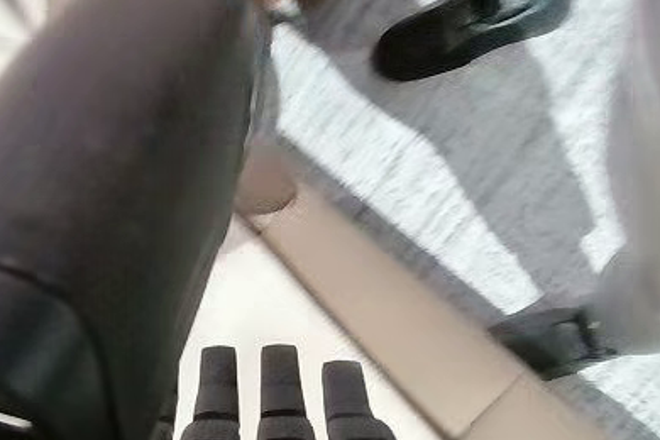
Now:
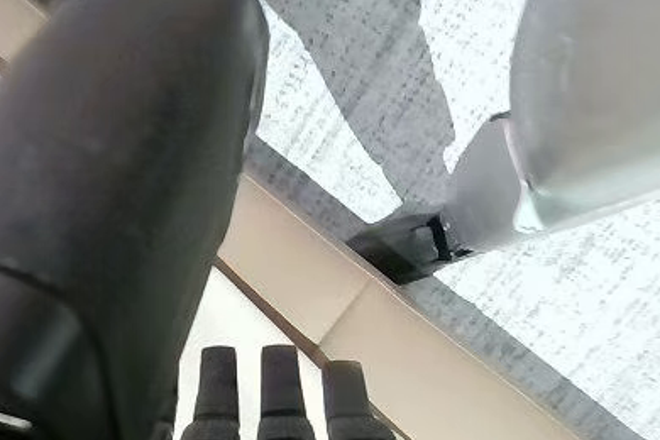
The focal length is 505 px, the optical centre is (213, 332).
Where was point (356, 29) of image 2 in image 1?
[500, 120]
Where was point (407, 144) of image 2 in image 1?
[548, 233]
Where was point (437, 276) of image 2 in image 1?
[582, 374]
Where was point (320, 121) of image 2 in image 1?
[456, 206]
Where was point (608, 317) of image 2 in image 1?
out of view
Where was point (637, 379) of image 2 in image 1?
out of view
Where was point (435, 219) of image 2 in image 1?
[580, 315]
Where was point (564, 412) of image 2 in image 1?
out of view
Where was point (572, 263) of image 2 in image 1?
out of view
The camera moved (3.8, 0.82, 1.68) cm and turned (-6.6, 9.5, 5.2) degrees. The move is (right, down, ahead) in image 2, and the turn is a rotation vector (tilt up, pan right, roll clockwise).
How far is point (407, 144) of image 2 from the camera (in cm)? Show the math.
Same point in image 1: (548, 233)
Lens distortion: small
Without the rotation = (548, 233) rotated by (6.6, -9.5, -5.2) degrees = (435, 158)
Disparity in x = 435 - 407 = 28 px
Pixels from centre = 435 - 213 = 222 px
Depth = (focal length * move right - pixels from centre * move ahead) / disparity = (505 * 3.8 - 222 * 1.68) / 28 = (1919 - 372.96) / 28 = 1546.04 / 28 = 55.2 cm
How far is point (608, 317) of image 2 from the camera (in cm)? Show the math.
Same point in image 1: out of view, so can't triangulate
Depth ≈ 53.2 cm
